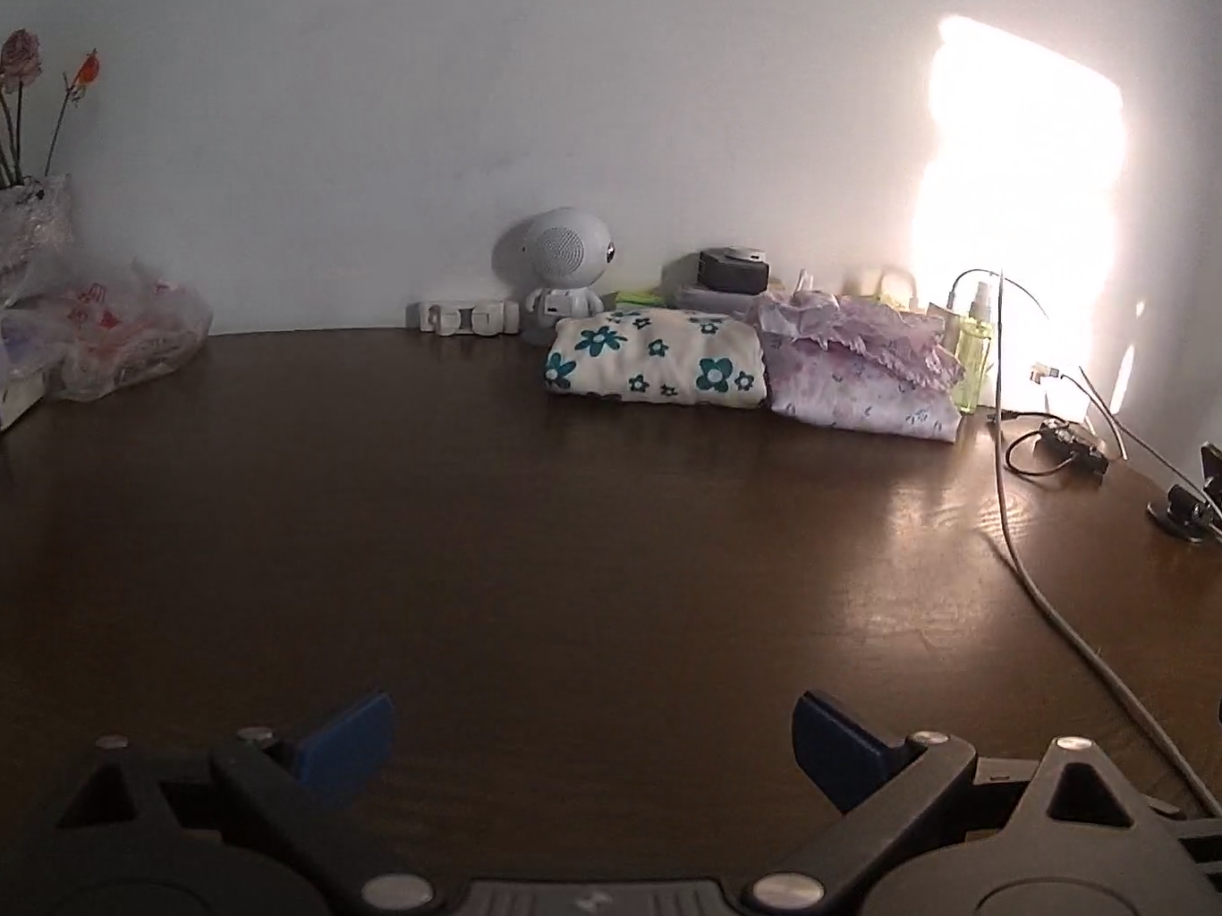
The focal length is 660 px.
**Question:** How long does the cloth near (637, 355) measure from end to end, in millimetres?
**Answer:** Judging from the image, the cloth near (637, 355) is about 149 mm long.

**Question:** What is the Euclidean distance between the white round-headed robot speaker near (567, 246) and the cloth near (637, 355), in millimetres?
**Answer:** Between the white round-headed robot speaker near (567, 246) and the cloth near (637, 355), the distance is 184 mm.

